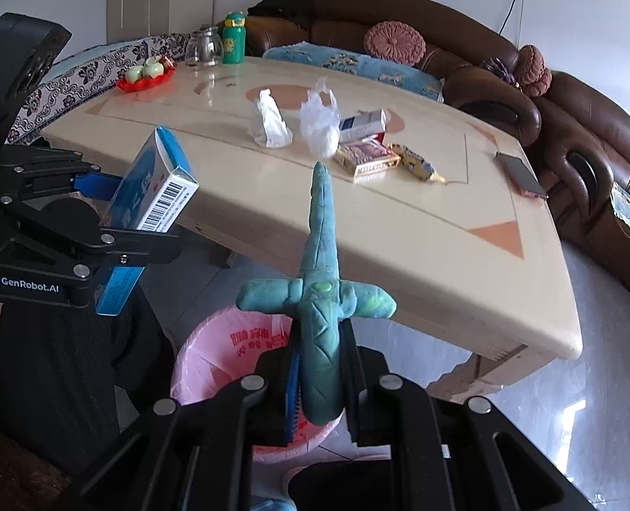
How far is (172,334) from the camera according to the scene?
674 millimetres

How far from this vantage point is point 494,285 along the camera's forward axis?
299 millimetres

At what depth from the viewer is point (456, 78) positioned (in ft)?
3.626

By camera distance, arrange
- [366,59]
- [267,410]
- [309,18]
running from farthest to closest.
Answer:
[309,18], [366,59], [267,410]

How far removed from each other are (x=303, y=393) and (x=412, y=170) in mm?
416

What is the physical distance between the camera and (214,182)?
1.174 ft

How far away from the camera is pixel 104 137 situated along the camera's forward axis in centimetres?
43.3

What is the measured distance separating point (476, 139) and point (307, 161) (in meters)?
0.498

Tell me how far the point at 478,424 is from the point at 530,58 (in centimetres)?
206.2

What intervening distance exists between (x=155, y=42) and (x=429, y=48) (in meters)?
1.761

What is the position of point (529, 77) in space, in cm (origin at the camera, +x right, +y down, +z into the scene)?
(130.2, -110.4, 113.5)

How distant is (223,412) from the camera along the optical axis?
6.4cm

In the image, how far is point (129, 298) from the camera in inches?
13.13

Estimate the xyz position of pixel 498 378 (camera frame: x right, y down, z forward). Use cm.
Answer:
(29.8, 20.2, 36.8)

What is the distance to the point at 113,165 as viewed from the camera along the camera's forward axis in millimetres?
398

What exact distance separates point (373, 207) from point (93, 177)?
0.308 m

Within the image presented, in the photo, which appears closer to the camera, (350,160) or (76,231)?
(76,231)

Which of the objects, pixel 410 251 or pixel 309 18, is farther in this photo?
pixel 309 18

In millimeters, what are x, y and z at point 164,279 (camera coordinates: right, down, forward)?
(-453, 70, 779)

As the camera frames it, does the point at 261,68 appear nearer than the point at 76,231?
No

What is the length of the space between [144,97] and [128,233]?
720 mm

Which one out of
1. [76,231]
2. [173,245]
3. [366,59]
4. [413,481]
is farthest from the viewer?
[366,59]

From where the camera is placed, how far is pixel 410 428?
5.8 centimetres
